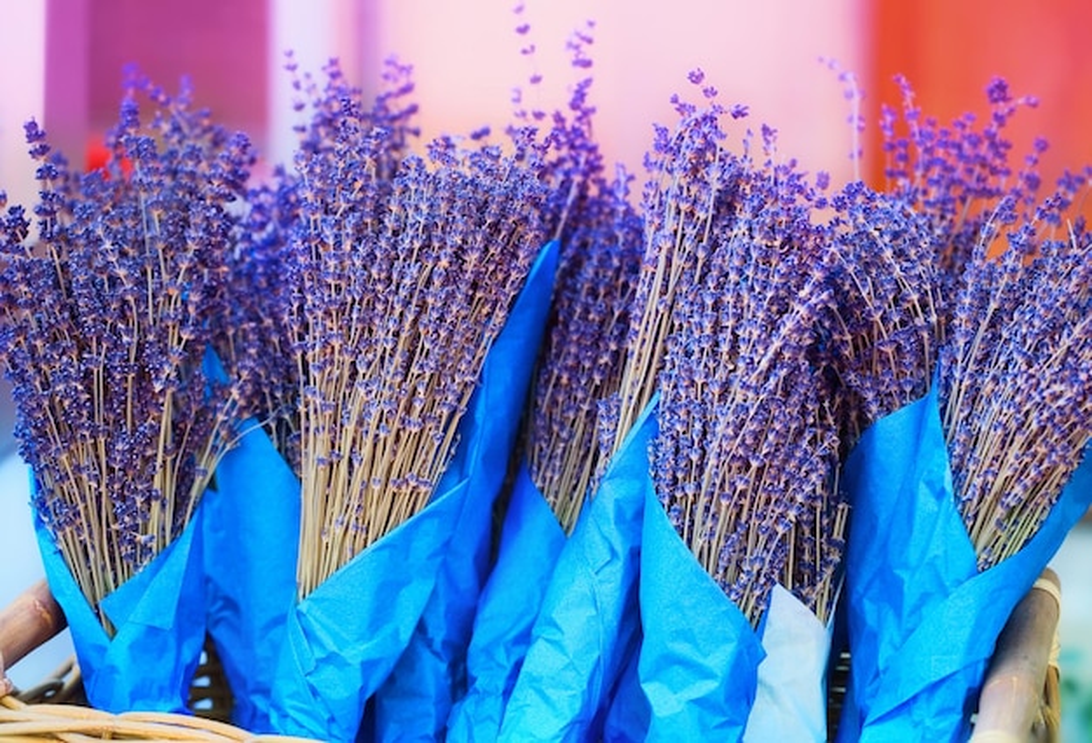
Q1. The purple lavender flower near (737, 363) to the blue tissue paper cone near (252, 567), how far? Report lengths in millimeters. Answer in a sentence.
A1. The real-world distance between the purple lavender flower near (737, 363) and the blue tissue paper cone near (252, 567) is approximately 286 mm.

